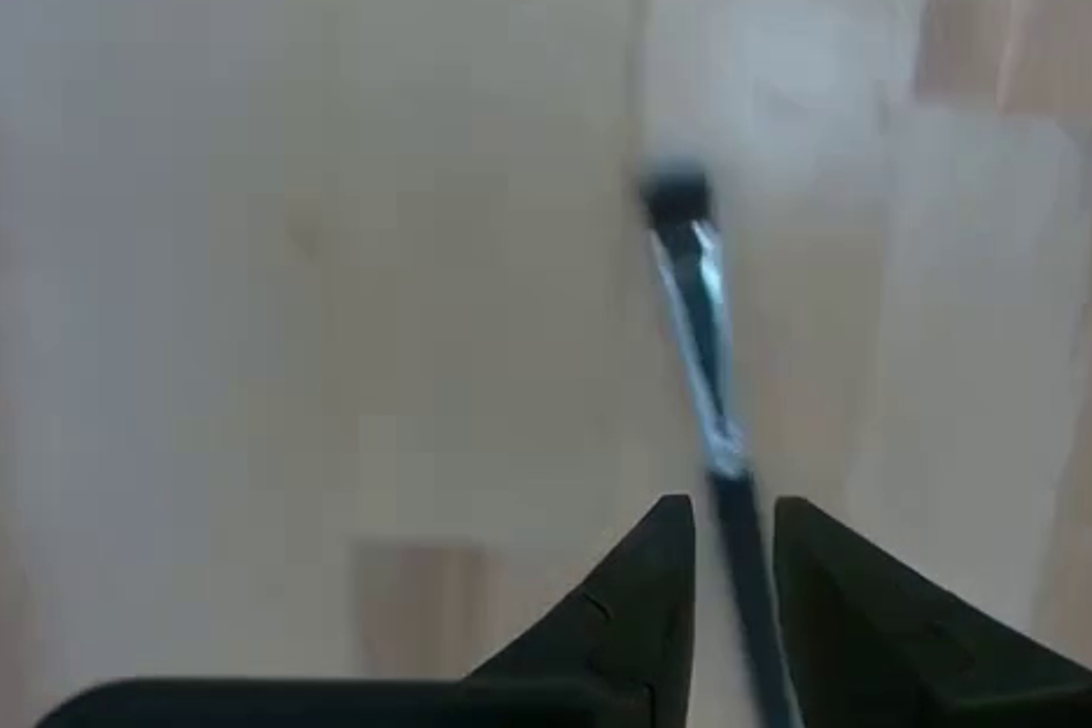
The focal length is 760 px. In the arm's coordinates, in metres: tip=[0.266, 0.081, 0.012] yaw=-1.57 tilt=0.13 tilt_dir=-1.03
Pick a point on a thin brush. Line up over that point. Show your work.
Thin brush: pixel (705, 388)
Spot straight below the gripper: (704, 453)
Offset right in the picture ≈ 0.000 m
Offset up in the picture ≈ 0.012 m
Picture right, in the arm's axes = (cos(yaw), sin(yaw)) = (cos(-1.57), sin(-1.57)) = (0.001, -1.000)
Picture up, in the arm's axes = (-sin(yaw), cos(yaw)) = (1.000, 0.001)
Move = offset right × picture right + offset up × picture up = 0.000 × (0.001, -1.000) + 0.012 × (1.000, 0.001) = (0.012, 0.000) m
Goal = tip + move = (0.266, 0.081) + (0.012, 0.000) = (0.278, 0.081) m
Distance to move = √(0.012² + 0.000²) = 0.012 m
Lined up to begin with (within 0.02 m)? 0.012 < 0.02, so yes
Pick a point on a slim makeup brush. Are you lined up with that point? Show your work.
Slim makeup brush: pixel (717, 437)
Spot straight below the gripper: (704, 453)
Offset right in the picture ≈ 0.002 m
Offset up in the picture ≈ 0.003 m
Picture right, in the arm's axes = (cos(yaw), sin(yaw)) = (cos(-1.57), sin(-1.57)) = (0.001, -1.000)
Picture up, in the arm's axes = (-sin(yaw), cos(yaw)) = (1.000, 0.001)
Move = offset right × picture right + offset up × picture up = 0.002 × (0.001, -1.000) + 0.003 × (1.000, 0.001) = (0.003, -0.002) m
Goal = tip + move = (0.266, 0.081) + (0.003, -0.002) = (0.269, 0.079) m
Distance to move = √(0.003² + (-0.002)²) = 0.004 m
Lined up (within 0.02 m)? 0.004 < 0.02, so yes
